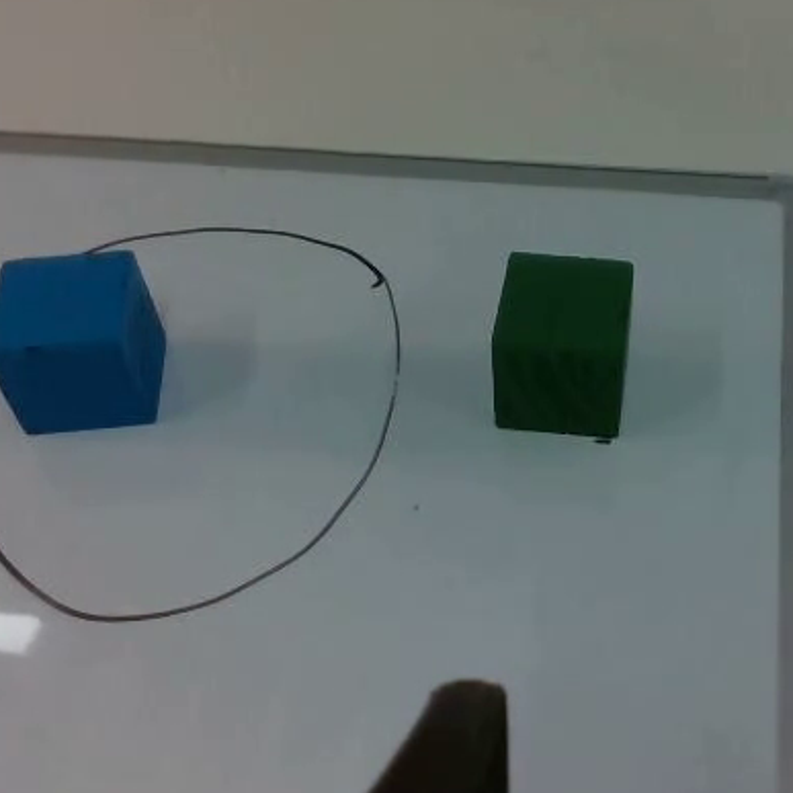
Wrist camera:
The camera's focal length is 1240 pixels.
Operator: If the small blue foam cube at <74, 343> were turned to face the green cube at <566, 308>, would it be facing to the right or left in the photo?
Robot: right
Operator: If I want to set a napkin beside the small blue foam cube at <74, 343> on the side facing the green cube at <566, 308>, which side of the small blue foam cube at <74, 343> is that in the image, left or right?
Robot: right
